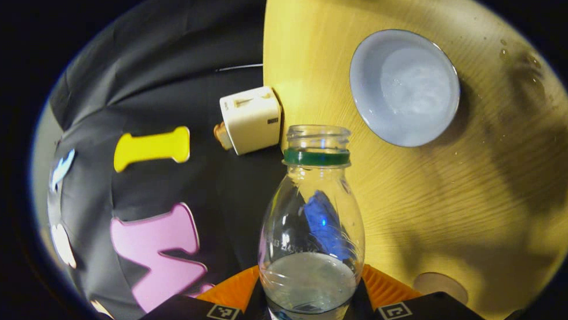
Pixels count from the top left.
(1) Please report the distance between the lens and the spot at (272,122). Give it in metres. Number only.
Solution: 0.525
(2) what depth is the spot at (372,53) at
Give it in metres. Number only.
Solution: 0.098
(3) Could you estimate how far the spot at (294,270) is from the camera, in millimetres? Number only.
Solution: 79
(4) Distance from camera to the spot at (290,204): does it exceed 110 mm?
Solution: No.
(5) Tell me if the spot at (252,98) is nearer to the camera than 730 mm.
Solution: Yes.
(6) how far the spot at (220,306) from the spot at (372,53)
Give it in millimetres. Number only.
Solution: 189
